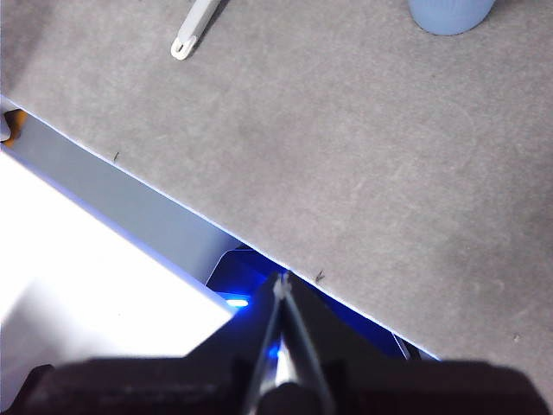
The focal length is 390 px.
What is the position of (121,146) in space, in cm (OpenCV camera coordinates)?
(-15.1, -5.6, 36.4)

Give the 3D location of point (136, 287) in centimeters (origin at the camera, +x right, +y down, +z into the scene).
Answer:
(-12.4, 6.9, 33.0)

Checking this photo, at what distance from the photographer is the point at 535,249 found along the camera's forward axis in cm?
24.3

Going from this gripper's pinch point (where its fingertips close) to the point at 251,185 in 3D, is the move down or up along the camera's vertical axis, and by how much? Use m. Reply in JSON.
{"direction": "up", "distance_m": 0.043}

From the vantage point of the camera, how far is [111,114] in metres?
0.374

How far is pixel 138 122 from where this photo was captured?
36.2cm

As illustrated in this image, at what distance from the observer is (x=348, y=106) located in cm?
29.6

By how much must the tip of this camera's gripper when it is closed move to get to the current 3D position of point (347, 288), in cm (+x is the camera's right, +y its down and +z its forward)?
(4.6, 3.2, 14.2)

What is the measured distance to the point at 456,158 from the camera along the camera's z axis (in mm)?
266

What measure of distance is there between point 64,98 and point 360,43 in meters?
0.299

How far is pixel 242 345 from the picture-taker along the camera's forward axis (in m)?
0.084

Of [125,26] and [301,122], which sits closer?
[301,122]

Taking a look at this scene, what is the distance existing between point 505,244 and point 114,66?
0.370m

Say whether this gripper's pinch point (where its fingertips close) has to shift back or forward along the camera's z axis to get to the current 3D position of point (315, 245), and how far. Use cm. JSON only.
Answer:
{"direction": "forward", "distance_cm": 15.4}

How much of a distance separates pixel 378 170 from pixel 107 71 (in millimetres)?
283

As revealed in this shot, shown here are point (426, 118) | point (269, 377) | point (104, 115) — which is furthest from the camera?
point (104, 115)

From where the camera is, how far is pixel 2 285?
0.383 m

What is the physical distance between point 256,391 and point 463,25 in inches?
10.93

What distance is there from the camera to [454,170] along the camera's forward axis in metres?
0.265

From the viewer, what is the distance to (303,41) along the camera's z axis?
317 mm

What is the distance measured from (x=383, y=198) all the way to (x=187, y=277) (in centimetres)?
17.2

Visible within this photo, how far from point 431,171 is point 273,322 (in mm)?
204

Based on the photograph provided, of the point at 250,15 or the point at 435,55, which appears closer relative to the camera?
the point at 435,55

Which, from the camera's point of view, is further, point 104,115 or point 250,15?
point 104,115

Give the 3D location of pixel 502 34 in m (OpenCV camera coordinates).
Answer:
(0.150, -0.118, 0.268)

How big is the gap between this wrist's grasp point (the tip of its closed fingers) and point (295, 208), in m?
0.166

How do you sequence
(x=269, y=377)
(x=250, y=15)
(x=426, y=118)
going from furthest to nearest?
(x=250, y=15), (x=426, y=118), (x=269, y=377)
